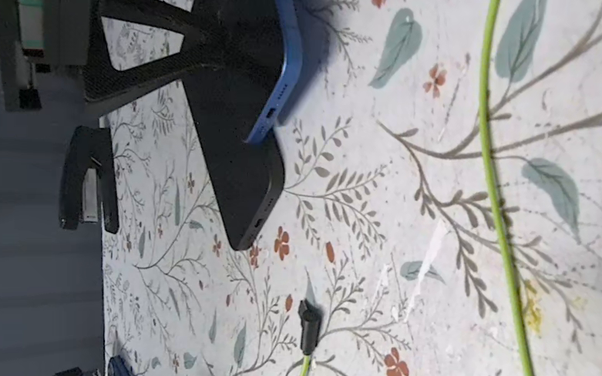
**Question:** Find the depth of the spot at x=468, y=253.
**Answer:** Approximately 16.2 centimeters

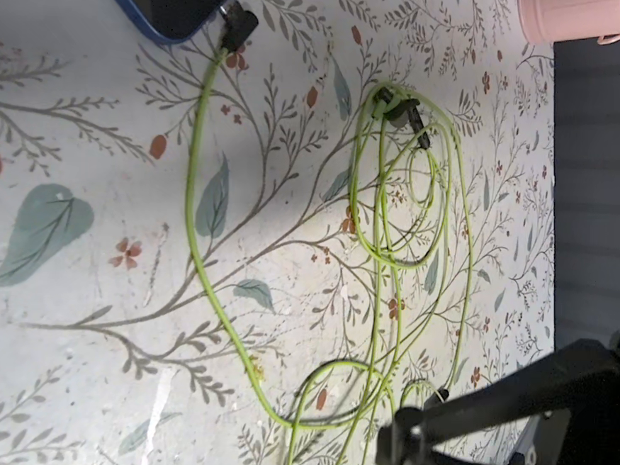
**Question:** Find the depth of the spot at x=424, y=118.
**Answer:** Approximately 32.0 centimeters

